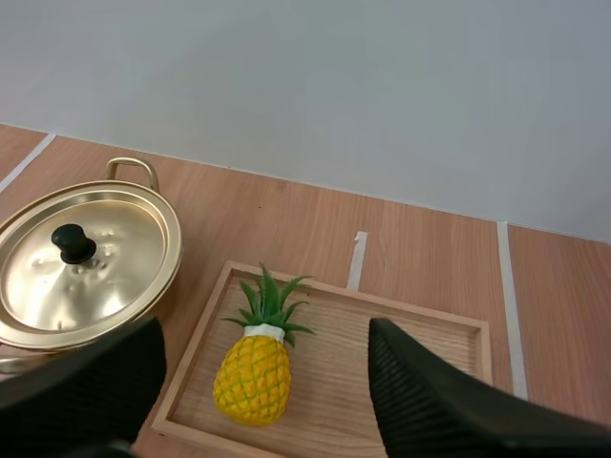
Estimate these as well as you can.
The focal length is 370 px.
Q: Tell me how much more distant pixel (59, 176) is than the pineapple located at (255, 371).
[A] 0.374m
[B] 0.058m
[C] 0.107m
[D] 0.200m
A: [D]
Q: If I'm looking through this camera, how far away is pixel (129, 58)?
[A] 0.392m
[B] 0.207m
[C] 0.744m
A: [A]
Q: Guess how far pixel (315, 355) is from the lens.
[A] 0.337m
[B] 0.627m
A: [A]
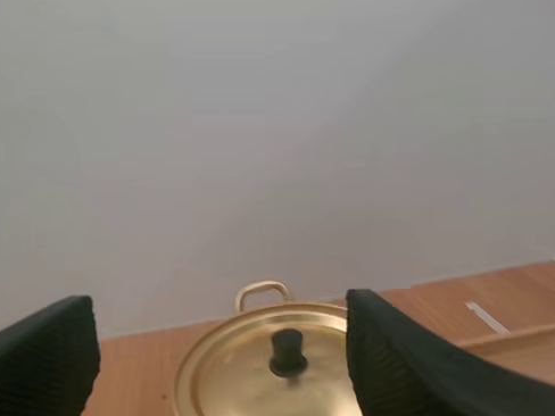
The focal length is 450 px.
Q: Tell me how much more distant pixel (142, 302) is than pixel (210, 357).
[A] 0.156m
[B] 0.324m
[C] 0.075m
[D] 0.675m
A: [A]
Q: If I'm looking through this camera, how far away is the pot located at (278, 392)?
[A] 0.295m
[B] 0.194m
[C] 0.084m
[D] 0.127m
A: [A]
Q: Guess how far pixel (129, 396) is from the lens.
[A] 0.206m
[B] 0.413m
[C] 0.825m
[D] 1.651m
A: [B]
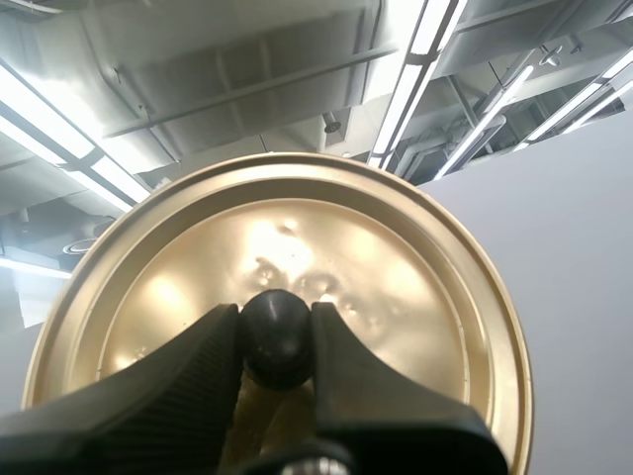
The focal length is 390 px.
Q: Tell me how much more distant pixel (140, 188) is than pixel (58, 72).
[A] 0.841m
[B] 1.689m
[C] 3.395m
A: [A]
Q: If I'm looking through this camera, how far away is pixel (585, 129)?
[A] 0.105m
[B] 0.471m
[C] 0.223m
A: [B]
Q: Guess how far pixel (615, 383) is from the lens.
[A] 0.399m
[B] 0.587m
A: [A]
